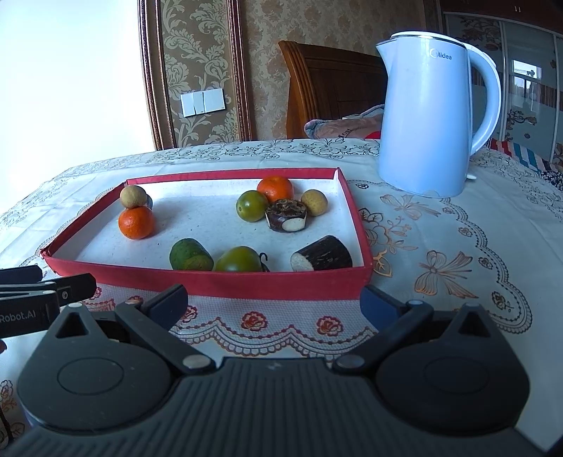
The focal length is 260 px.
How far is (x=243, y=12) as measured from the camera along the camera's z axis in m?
0.875

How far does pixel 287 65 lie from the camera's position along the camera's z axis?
1067mm

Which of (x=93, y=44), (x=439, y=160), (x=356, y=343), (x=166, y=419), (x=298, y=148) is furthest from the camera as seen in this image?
(x=93, y=44)

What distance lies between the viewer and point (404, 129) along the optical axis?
316mm

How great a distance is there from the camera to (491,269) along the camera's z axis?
18.5 centimetres

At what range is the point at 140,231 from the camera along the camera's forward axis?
0.861 ft

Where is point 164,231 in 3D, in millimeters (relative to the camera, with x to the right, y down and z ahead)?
(-128, 10, 289)

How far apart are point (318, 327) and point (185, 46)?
1017mm

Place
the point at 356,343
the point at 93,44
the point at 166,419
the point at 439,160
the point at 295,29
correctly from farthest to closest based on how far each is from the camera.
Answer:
the point at 295,29
the point at 93,44
the point at 439,160
the point at 356,343
the point at 166,419

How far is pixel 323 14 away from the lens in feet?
3.656

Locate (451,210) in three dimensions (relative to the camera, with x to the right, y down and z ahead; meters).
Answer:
(0.231, -0.016, 0.284)

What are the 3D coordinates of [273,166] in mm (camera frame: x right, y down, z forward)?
(0, -96, 446)

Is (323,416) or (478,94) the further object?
(478,94)

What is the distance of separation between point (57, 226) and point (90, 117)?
640mm

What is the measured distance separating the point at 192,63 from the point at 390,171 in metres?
0.853

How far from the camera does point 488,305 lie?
15.2cm

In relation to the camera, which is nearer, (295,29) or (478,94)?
(295,29)

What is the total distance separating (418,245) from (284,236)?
0.136 metres

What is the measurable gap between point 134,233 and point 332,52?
4.613 feet

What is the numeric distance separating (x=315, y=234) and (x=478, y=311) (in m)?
0.199

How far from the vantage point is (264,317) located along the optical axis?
0.590 ft

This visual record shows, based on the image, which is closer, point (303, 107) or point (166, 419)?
point (166, 419)

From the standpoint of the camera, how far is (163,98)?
32.16 inches
